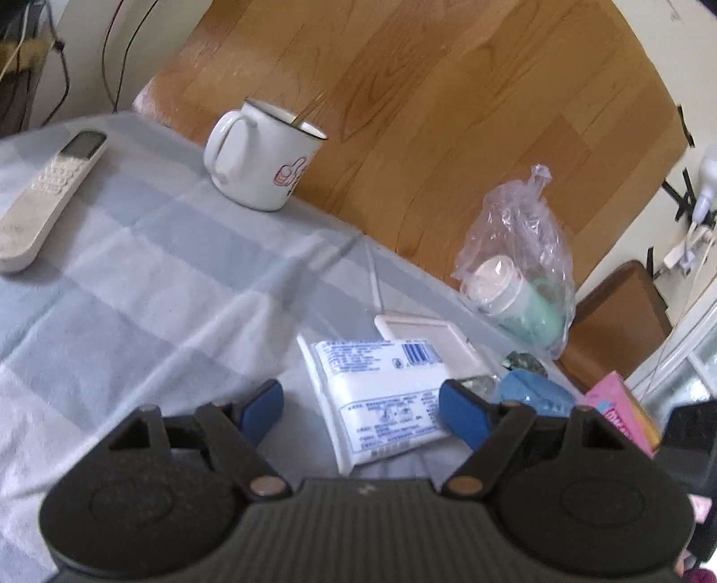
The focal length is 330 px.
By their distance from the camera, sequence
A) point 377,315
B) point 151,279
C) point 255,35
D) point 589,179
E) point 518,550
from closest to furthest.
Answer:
point 518,550
point 151,279
point 377,315
point 255,35
point 589,179

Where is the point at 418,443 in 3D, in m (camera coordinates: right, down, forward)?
(0.027, 0.070, 0.162)

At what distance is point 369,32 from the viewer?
31.0cm

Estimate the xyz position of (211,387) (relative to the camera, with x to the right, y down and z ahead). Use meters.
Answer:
(-0.068, 0.035, 0.132)

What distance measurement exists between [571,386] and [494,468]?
1.717 ft

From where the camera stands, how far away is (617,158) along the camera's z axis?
375mm

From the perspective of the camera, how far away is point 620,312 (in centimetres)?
52.6

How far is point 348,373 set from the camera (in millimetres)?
169

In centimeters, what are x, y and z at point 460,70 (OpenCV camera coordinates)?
(12.0, -30.2, 33.2)

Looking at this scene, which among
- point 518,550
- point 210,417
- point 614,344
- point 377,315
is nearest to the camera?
point 518,550

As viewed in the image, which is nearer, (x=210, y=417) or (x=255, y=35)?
(x=210, y=417)

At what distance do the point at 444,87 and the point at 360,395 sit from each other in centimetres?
38.8

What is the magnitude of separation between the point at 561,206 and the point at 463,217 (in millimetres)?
167

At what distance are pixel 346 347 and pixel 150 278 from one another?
0.115m

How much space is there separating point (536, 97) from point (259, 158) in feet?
1.199

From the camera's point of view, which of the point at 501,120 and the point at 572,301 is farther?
the point at 572,301

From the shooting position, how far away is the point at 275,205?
0.941ft

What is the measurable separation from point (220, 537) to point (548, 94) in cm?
51.5

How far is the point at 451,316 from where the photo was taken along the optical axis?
0.361 metres

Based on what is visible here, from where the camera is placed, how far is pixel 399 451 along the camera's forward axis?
15.7 cm

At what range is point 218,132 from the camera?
0.685ft

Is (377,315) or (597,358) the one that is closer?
(377,315)

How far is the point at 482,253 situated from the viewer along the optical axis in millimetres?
371
